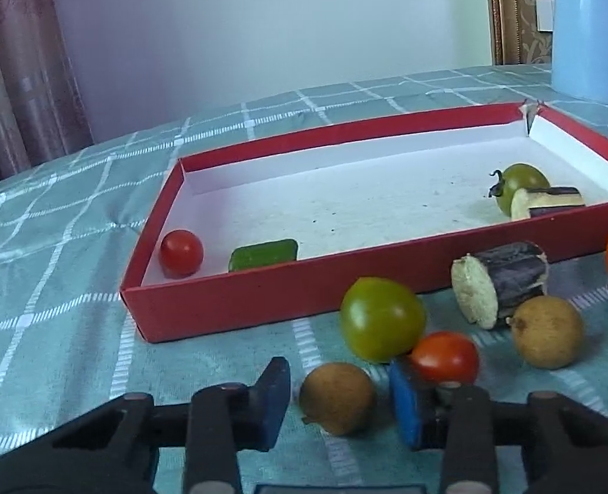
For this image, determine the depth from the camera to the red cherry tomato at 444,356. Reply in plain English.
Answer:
Approximately 14.4 centimetres.
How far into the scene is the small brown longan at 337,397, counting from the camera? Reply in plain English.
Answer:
Estimated at 13.8 centimetres.
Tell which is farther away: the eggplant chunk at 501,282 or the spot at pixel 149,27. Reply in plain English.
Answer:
The spot at pixel 149,27 is the more distant one.
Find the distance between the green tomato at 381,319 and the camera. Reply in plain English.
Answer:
16.3 centimetres from the camera.
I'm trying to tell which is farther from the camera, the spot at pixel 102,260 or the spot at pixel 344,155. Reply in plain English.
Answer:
I think the spot at pixel 344,155.
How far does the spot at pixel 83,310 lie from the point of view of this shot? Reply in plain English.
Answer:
The depth is 24.4 centimetres.
